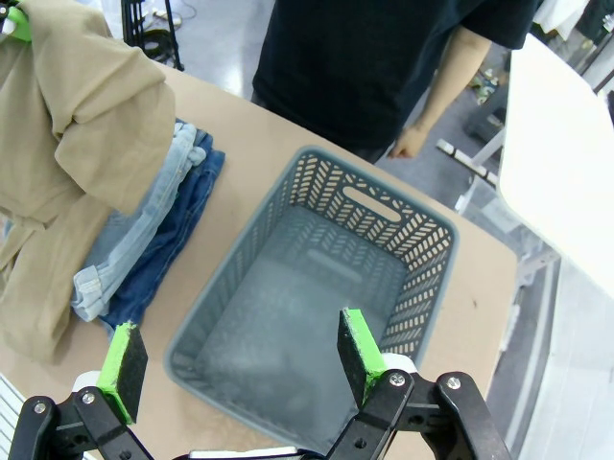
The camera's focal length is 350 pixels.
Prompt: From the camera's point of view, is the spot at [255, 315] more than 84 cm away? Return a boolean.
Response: False

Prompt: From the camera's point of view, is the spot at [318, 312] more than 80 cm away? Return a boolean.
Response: False

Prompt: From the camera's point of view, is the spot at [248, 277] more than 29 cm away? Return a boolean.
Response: True

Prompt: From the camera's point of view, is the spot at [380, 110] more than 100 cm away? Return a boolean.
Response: False

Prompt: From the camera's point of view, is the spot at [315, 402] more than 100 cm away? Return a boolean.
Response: False

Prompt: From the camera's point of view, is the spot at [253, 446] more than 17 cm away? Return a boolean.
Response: True

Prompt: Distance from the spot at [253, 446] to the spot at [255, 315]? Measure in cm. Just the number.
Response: 17.2

